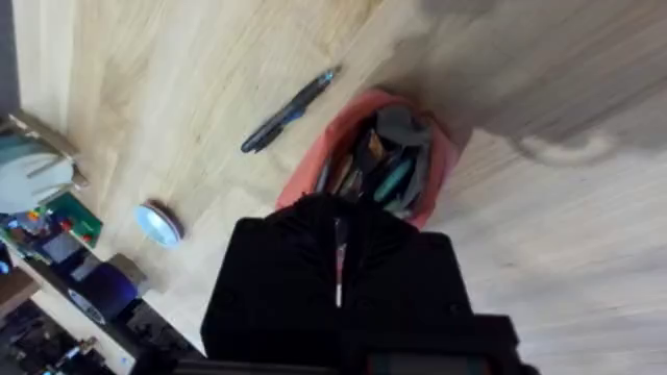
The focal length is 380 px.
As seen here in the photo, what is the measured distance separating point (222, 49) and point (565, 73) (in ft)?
0.80

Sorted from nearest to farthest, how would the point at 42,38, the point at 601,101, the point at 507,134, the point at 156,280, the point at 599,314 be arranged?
the point at 601,101
the point at 507,134
the point at 599,314
the point at 42,38
the point at 156,280

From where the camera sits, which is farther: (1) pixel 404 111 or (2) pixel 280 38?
(2) pixel 280 38

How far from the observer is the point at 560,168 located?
0.24 meters

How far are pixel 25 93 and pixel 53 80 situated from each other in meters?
0.10

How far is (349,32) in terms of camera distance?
250mm

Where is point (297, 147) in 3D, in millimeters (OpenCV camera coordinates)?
(-36, -31, 342)

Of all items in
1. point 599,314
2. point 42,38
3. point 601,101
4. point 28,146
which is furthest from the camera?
point 28,146

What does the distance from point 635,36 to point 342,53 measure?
0.16m

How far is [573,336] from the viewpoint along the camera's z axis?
34.0 cm

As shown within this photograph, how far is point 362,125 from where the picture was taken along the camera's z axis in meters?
0.25

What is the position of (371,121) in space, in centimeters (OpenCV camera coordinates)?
(2.2, -4.0, 25.2)

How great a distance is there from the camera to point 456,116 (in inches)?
9.99

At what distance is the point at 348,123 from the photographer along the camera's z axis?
9.59 inches

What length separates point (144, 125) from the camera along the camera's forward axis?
1.417 ft

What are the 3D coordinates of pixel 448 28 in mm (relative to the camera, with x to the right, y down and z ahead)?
(64, -89, 221)

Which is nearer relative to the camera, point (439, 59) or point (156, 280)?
point (439, 59)

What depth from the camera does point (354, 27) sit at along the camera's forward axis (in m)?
0.25

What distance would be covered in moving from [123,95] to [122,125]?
0.184 ft

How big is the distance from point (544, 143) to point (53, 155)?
0.63 metres

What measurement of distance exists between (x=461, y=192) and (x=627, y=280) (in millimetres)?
134

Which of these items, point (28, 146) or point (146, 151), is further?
point (28, 146)

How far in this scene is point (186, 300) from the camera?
775mm
